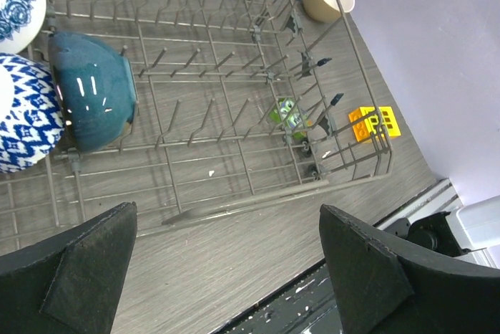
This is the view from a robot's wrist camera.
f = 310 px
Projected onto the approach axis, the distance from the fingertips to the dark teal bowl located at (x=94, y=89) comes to fifteen centimetres.
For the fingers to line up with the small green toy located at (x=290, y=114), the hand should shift ten centimetres to the right.
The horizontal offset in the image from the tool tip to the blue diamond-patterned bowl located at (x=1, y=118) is nineteen centimetres to the left.
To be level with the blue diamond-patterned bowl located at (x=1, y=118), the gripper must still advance twelve centimetres.
